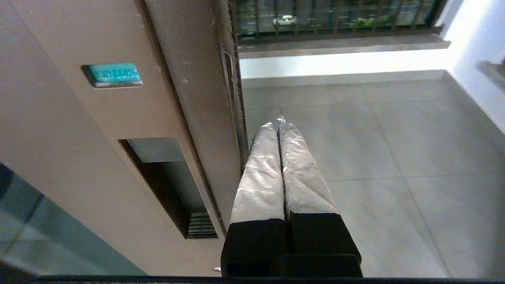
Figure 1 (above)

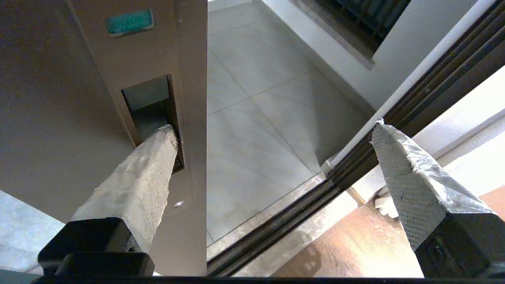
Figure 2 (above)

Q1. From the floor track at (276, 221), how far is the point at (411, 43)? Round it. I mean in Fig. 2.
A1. 1.1 metres

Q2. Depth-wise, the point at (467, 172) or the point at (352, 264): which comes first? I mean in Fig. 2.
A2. the point at (467, 172)

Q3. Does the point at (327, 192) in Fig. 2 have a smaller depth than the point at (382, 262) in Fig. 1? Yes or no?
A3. no

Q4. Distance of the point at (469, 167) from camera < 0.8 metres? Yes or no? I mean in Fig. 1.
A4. no

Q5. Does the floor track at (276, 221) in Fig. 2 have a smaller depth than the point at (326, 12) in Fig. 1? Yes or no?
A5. yes

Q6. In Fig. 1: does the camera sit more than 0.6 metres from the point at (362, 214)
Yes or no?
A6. yes

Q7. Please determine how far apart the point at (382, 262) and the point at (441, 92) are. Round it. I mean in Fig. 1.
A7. 1.3 metres

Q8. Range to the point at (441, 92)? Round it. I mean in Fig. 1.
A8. 1.7 metres

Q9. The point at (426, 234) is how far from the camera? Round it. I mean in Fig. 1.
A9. 1.1 metres

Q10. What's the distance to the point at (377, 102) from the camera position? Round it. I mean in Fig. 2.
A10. 1.6 metres

